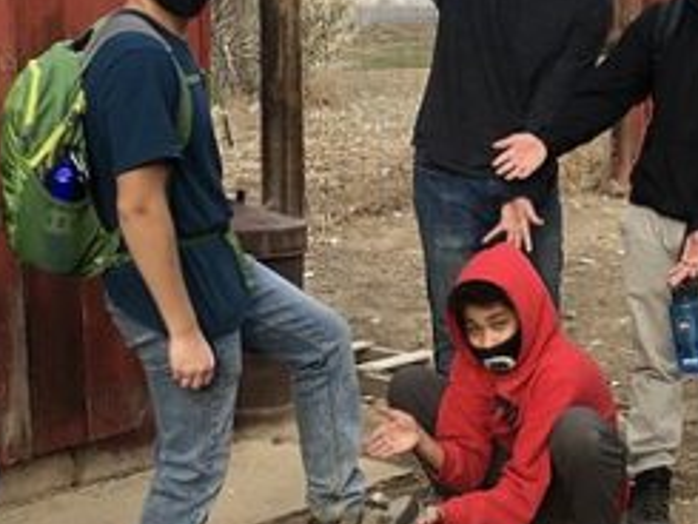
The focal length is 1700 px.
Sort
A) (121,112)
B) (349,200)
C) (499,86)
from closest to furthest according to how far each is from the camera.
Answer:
(121,112) → (499,86) → (349,200)

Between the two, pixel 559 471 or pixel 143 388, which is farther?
pixel 143 388

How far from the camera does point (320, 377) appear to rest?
4133 millimetres

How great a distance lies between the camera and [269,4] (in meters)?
6.89

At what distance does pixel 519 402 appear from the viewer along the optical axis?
4.44m

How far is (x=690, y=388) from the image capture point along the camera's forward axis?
694cm

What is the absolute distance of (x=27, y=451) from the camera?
5.39 metres

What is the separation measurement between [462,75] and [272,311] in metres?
1.23

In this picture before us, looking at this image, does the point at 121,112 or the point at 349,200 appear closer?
the point at 121,112

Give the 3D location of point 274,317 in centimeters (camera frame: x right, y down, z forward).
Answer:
(-17, 13, 404)

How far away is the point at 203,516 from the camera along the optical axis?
3.87m

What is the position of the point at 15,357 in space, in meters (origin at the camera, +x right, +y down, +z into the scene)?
(-1.02, 0.29, 5.29)

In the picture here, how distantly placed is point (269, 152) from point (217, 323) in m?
3.33

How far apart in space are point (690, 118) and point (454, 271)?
0.83m

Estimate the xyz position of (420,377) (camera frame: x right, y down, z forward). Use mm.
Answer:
(202, 325, 4784)

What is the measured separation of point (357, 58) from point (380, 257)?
1700 centimetres

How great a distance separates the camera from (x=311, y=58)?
66.2 feet

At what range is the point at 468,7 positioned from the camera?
4.94 metres

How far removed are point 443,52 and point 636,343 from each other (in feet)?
3.44

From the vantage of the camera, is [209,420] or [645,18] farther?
[645,18]

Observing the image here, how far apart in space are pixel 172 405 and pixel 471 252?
1497 mm

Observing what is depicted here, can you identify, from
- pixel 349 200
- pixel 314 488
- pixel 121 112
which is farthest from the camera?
pixel 349 200

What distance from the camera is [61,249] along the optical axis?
3.68m
